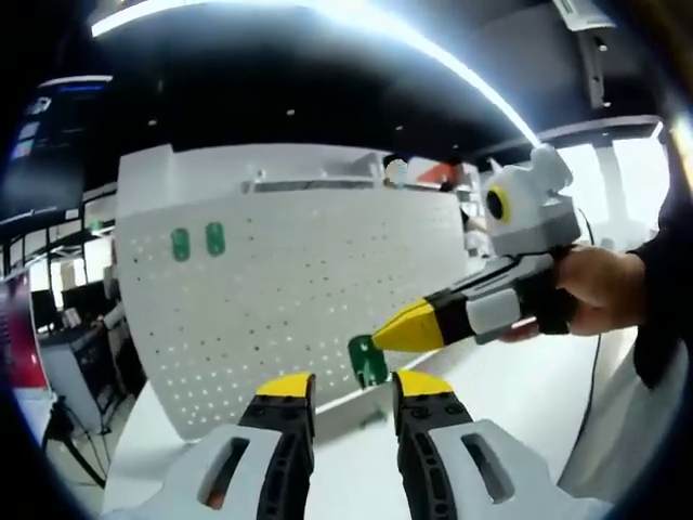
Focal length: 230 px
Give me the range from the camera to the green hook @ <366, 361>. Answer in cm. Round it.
14 centimetres
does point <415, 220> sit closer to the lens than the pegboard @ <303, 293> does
nope
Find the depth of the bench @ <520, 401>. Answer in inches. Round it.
10 inches
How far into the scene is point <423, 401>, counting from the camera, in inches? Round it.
3 inches
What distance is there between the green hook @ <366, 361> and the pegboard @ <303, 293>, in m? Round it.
0.21 metres
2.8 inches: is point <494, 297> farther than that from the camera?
yep
